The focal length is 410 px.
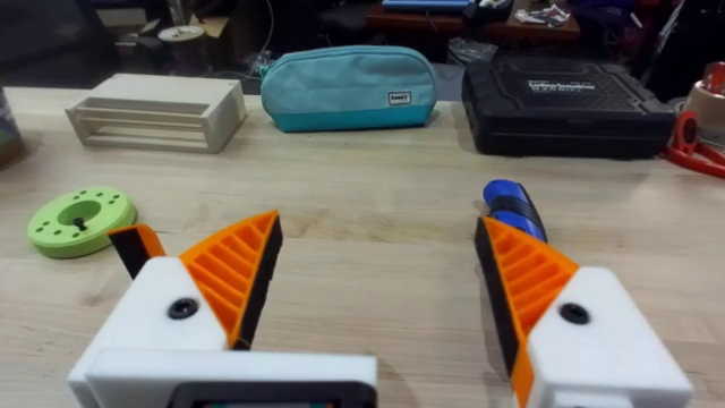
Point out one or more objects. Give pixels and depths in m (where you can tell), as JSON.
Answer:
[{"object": "blue screwdriver", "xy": [514, 209], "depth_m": 0.385}, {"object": "bright-green ring disc", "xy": [80, 219]}, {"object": "teal pouch", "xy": [349, 86], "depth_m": 0.545}, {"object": "black case", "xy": [565, 108], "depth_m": 0.489}]

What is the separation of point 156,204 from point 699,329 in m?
0.51

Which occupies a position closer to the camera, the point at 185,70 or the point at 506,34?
the point at 506,34

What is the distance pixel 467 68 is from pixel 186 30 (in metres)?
2.85

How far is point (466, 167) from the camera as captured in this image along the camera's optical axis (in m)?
0.50

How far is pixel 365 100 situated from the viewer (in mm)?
552

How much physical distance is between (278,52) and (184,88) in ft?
9.04

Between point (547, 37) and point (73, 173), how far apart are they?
129.8 cm

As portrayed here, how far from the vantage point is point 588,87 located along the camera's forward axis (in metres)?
0.53

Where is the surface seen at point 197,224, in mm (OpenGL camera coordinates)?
(-172, -28, -421)

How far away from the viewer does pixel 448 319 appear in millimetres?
334

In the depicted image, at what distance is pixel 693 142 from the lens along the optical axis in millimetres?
512

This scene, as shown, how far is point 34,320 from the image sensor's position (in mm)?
333

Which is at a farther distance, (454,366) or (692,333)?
(692,333)

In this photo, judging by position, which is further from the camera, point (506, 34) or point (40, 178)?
point (506, 34)

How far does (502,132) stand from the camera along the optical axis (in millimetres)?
500

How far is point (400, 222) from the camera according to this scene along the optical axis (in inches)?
16.66

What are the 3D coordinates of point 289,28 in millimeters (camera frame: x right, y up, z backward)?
(-554, 1204, -2952)
